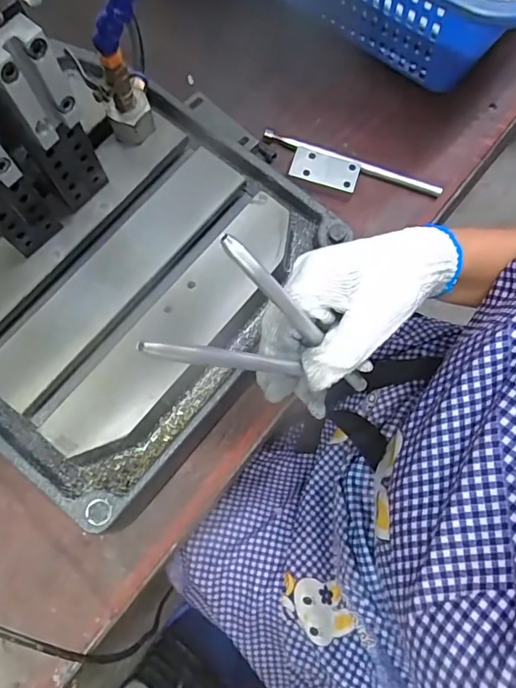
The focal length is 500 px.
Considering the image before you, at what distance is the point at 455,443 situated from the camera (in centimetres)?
27.4

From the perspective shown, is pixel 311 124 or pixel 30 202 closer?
pixel 30 202

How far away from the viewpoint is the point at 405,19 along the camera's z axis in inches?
15.52

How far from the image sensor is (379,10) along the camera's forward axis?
1.334 ft

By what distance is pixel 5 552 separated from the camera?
1.226ft

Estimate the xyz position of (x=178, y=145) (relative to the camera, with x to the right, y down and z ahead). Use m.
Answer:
(-0.060, -0.151, 0.377)

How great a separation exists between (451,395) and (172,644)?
612 millimetres

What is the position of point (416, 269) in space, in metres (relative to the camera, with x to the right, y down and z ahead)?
(0.094, -0.044, 0.295)

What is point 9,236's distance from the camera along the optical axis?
0.327m

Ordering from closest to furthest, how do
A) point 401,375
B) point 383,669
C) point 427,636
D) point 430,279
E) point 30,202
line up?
point 427,636 < point 430,279 < point 30,202 < point 383,669 < point 401,375

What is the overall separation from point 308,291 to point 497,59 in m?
0.333

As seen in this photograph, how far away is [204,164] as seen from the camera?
1.241 ft

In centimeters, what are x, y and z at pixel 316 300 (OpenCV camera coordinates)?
(3.2, -2.4, 27.2)

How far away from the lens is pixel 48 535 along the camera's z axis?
377 mm

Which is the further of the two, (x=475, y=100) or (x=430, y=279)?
(x=475, y=100)

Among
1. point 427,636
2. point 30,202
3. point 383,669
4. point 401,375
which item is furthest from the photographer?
point 401,375

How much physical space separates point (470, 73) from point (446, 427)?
0.339 m

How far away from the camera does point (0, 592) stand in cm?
36.3

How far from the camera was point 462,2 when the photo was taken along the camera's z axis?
336mm

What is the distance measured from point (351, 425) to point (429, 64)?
0.315 m

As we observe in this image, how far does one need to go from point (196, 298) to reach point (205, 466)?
134 millimetres

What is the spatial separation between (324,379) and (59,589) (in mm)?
260

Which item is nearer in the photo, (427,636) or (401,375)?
(427,636)
